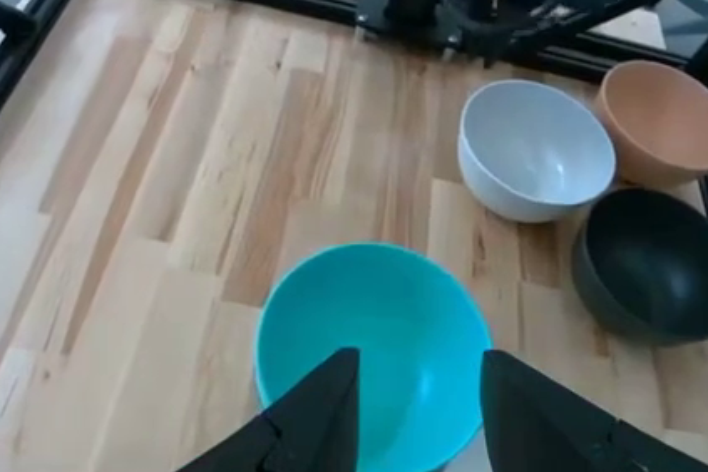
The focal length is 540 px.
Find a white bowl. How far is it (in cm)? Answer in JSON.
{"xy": [534, 143], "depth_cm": 55.6}
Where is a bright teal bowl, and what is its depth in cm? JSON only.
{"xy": [367, 297], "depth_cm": 38.7}
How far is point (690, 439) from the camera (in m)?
0.470
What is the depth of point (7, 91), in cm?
50.0
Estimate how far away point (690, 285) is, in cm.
50.9
